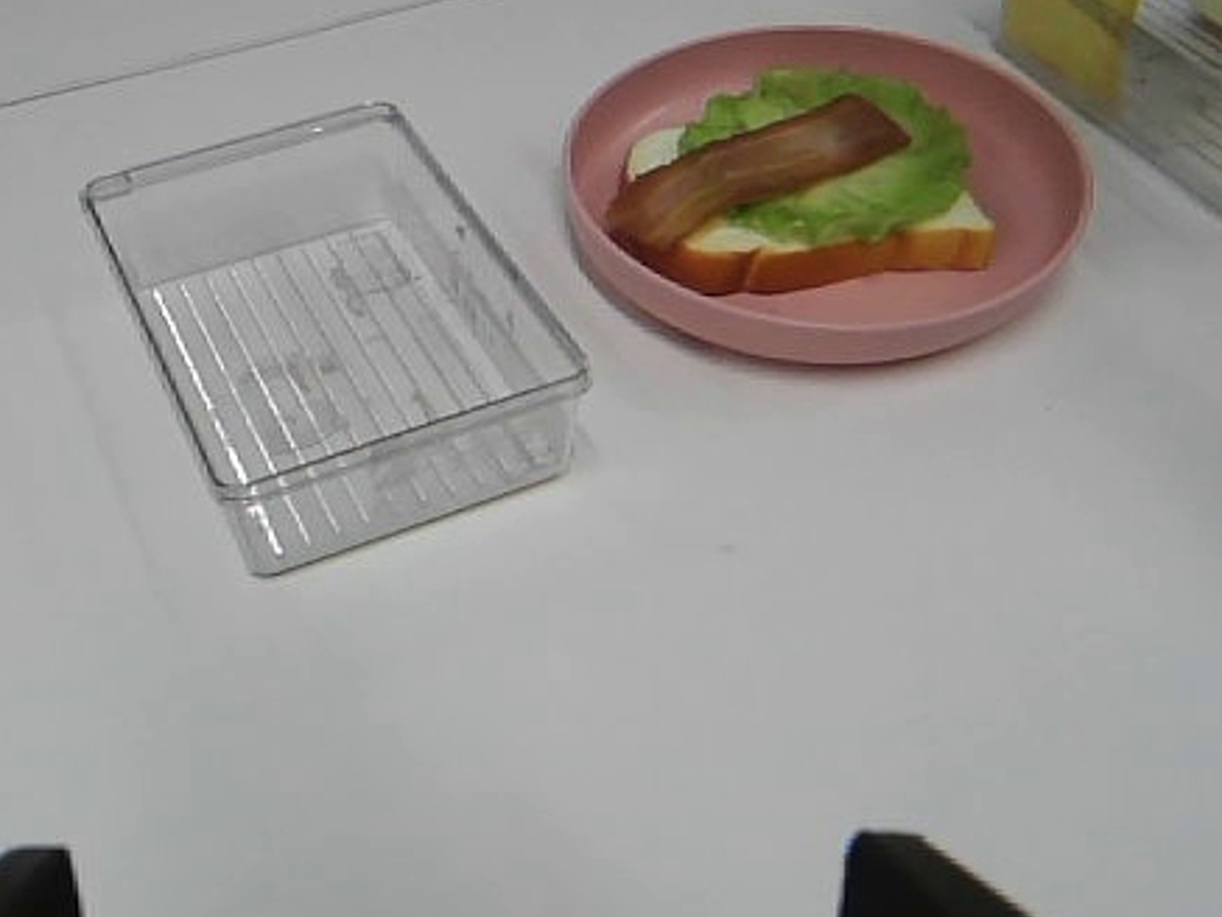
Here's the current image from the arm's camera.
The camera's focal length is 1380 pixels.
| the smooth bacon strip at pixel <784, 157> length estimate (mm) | 124 |
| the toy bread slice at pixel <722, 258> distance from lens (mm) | 541 |
